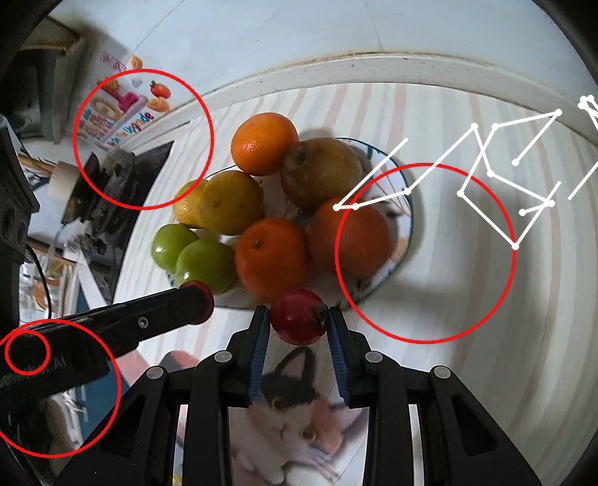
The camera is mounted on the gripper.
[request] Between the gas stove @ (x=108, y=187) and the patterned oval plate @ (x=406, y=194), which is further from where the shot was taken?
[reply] gas stove
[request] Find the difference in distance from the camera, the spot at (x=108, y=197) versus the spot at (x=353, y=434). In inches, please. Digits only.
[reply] 14.0
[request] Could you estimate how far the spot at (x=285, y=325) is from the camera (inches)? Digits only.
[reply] 4.4
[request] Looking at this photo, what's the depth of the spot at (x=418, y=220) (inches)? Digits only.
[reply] 6.7
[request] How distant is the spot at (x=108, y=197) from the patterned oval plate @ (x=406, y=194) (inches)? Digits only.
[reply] 28.9
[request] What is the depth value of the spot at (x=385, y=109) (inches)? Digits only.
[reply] 8.4
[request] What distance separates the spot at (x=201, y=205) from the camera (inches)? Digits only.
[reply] 7.5
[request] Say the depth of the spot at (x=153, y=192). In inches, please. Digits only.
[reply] 15.7
